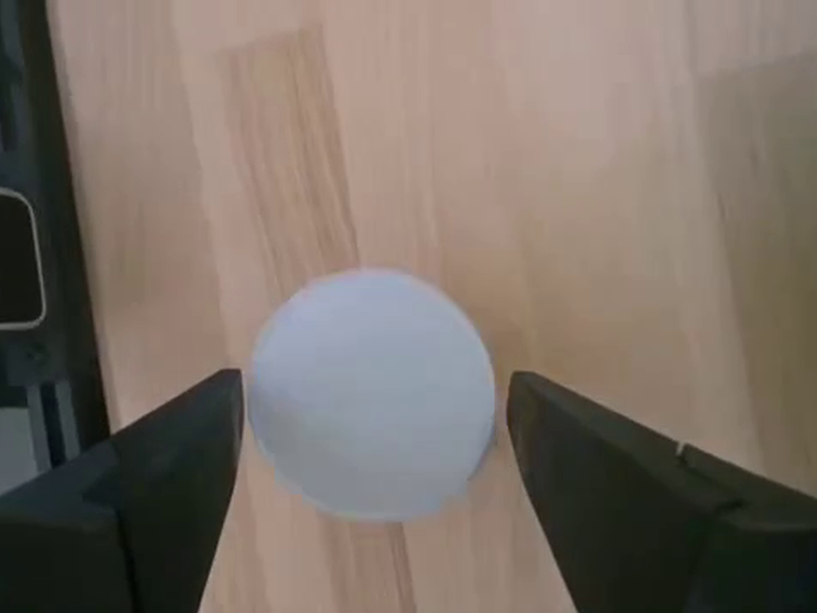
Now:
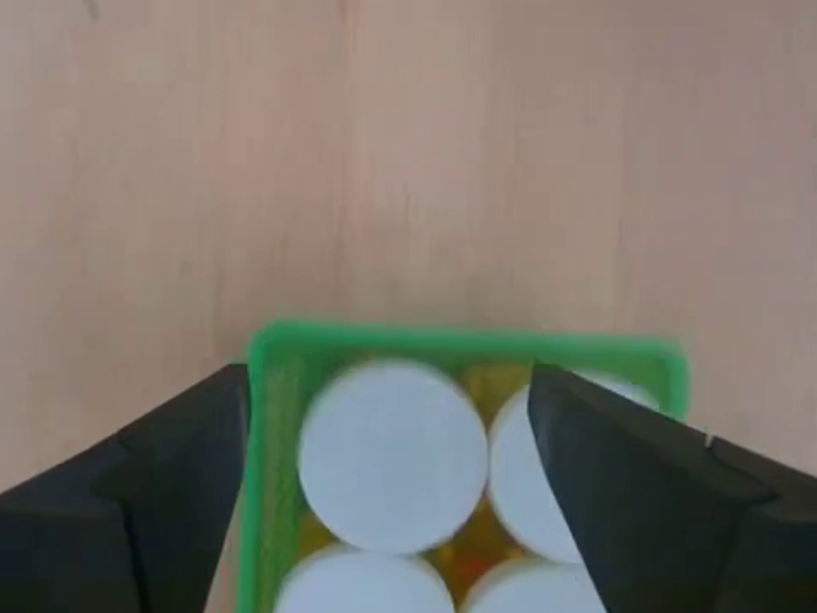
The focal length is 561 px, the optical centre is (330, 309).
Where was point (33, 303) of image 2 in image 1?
[450, 100]
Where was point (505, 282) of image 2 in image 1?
out of view
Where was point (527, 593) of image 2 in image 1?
out of view
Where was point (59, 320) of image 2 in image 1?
[487, 113]
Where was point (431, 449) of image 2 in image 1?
out of view
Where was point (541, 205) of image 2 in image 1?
out of view
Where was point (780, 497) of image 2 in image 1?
on the gripper
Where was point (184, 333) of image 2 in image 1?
[665, 85]
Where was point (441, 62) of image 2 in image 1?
out of view
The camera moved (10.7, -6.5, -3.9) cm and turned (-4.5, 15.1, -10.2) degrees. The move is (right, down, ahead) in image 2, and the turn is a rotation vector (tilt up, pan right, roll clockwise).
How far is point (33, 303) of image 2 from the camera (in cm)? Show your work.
In image 1: (450, 100)
Lens distortion: small
Without the rotation = (450, 100) rotated by (4.5, -15.1, 10.2) degrees = (341, 67)
Shift in x = 341 − 33 = 308 px
Pixels from centre = 341 − 330 = 11 px
Depth = (focal length × move right − pixels from centre × move ahead) / shift = (561 × 10.7 − 11 × (-3.9)) / 308 = (6002.7 − (-42.9)) / 308 = 6045.6 / 308 = 19.6 cm
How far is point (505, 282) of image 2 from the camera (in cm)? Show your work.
In image 1: out of view, so can't triangulate
Depth by eye ≈ 19.2 cm
